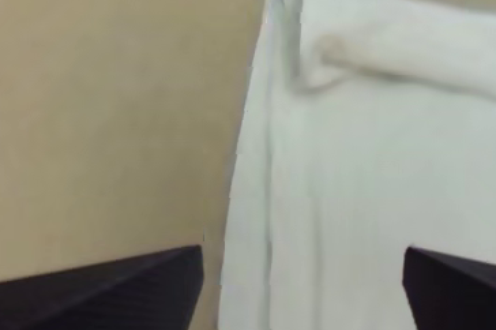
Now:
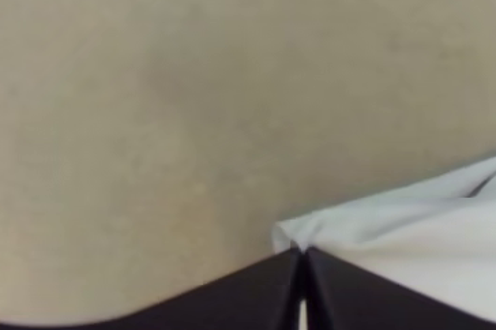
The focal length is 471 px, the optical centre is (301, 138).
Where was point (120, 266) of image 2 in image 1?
out of view
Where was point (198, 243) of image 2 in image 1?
out of view
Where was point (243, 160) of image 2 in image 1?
out of view
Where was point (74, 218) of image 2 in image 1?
out of view
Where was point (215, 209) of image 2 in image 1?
out of view
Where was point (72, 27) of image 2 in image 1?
out of view
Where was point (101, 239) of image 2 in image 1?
out of view
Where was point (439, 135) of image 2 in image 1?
out of view
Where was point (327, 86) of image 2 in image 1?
out of view
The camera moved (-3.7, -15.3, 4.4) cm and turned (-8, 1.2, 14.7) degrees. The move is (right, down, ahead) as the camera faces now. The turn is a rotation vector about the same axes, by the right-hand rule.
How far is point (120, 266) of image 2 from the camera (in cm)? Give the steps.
In image 1: out of view, so can't triangulate
Estimated depth: about 18.9 cm
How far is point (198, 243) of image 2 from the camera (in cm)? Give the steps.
In image 1: out of view, so can't triangulate
Estimated depth: about 19.9 cm
